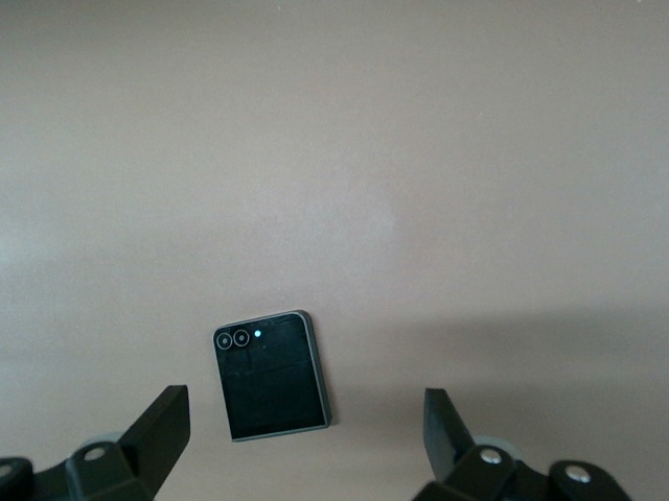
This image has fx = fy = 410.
<question>distance left right from fingers to the square black phone at (275, 396)? Use a full sentence.</question>
<answer>The left/right displacement of the square black phone at (275, 396) relative to the tool tip is 3.3 cm left.</answer>
<question>Would the square black phone at (275, 396) remain out ahead of the end effector after it moves 16 cm forward?</question>
<answer>No.</answer>
